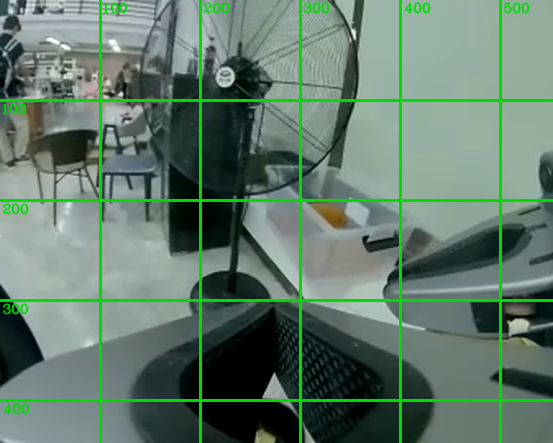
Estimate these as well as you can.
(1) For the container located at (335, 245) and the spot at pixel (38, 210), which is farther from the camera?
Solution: I'd go with the spot at pixel (38, 210).
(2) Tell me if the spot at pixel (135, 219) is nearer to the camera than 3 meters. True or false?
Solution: True.
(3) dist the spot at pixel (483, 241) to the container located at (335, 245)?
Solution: Somewhere around 0.65 meters.
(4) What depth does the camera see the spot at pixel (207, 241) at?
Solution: It's about 1.59 meters away.
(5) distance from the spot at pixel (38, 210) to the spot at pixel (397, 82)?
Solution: ~2.52 meters
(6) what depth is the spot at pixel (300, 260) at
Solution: The depth is 0.98 meters.
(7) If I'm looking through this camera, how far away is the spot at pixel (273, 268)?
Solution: Its depth is about 1.51 meters.
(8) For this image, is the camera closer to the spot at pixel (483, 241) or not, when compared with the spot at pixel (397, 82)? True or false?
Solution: True.
